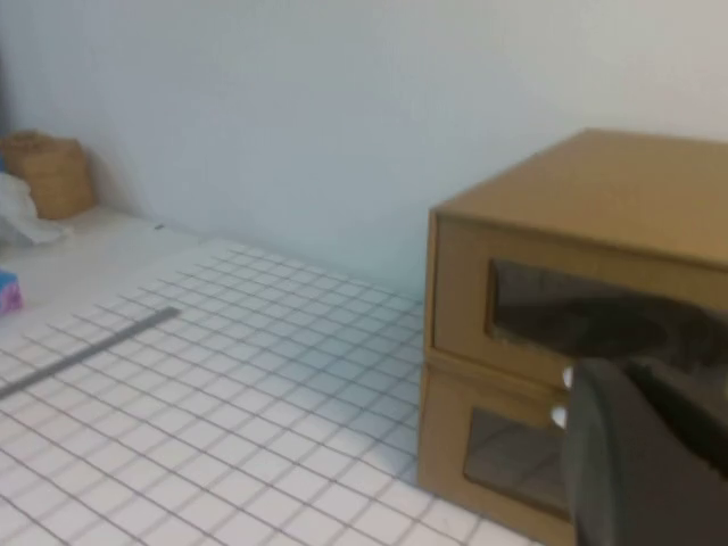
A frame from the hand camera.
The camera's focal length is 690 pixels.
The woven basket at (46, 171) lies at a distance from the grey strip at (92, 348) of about 59.5 cm.
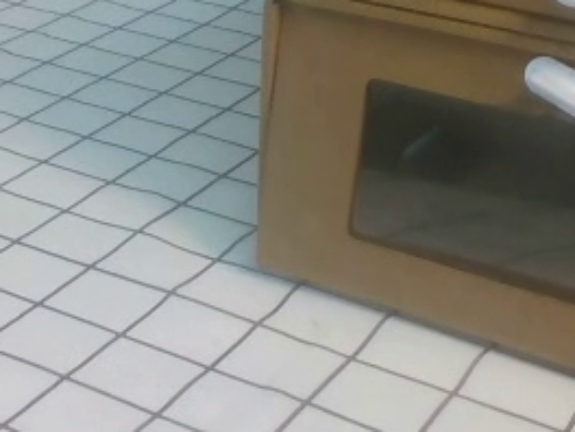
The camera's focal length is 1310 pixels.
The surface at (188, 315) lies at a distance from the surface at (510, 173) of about 16.0 cm.
